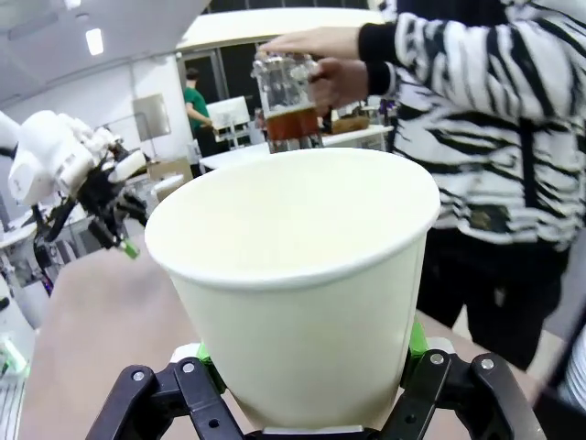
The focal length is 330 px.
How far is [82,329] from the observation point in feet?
1.718

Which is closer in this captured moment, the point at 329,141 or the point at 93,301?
the point at 93,301

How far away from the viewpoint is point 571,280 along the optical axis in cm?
150.0

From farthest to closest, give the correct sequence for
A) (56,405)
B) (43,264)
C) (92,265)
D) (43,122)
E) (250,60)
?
1. (250,60)
2. (43,264)
3. (92,265)
4. (43,122)
5. (56,405)

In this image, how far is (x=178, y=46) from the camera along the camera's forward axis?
559.1cm

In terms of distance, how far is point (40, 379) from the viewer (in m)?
0.396

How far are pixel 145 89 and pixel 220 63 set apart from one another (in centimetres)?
162.4

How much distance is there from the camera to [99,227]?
1.677 ft

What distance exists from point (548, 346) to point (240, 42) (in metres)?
7.111

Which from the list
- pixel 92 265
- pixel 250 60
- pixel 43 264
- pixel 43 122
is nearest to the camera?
pixel 43 122

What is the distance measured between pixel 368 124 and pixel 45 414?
232.2 cm

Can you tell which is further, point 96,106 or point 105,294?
point 96,106

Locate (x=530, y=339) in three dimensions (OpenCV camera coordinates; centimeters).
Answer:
(42.0, 19.8, 46.0)

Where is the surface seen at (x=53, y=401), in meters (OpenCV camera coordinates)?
(-0.356, 0.258, 0.354)

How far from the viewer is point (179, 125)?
6198 mm

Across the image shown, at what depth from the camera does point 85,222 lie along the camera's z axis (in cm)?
190.8

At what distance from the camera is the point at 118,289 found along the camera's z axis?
65.0 cm

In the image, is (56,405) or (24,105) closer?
(56,405)

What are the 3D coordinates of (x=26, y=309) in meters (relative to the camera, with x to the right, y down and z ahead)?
(-1.900, 0.583, 1.780)

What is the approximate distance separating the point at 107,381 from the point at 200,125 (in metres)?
4.252

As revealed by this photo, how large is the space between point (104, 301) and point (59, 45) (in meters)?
4.434

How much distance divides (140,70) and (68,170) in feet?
21.001

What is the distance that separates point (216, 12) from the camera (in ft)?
18.694
